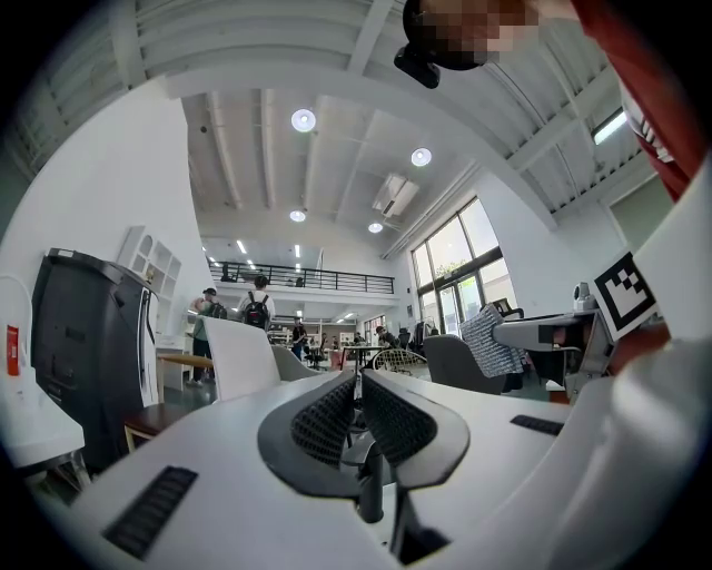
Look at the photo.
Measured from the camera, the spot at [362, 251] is 22 ft away.
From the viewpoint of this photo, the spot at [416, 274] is 20 ft away.
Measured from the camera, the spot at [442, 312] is 16 ft away.
